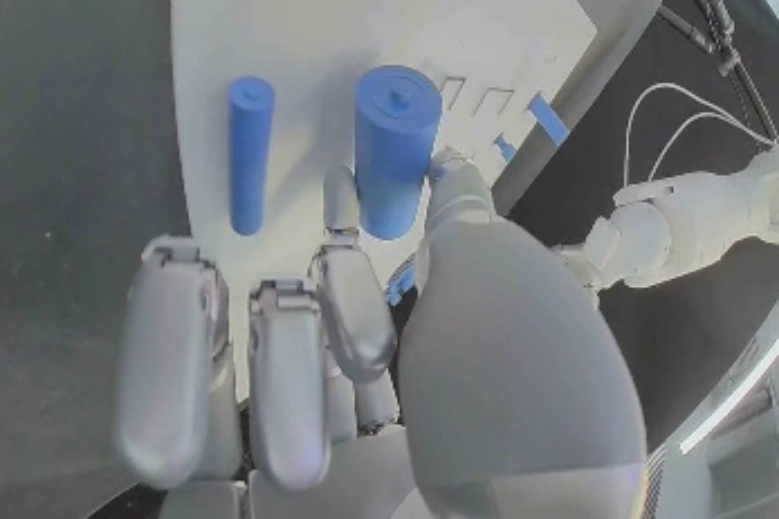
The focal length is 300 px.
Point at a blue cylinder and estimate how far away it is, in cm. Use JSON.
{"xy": [248, 97], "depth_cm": 7.6}
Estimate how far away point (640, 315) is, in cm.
81.6
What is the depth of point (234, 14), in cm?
6.5
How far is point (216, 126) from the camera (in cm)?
8.4
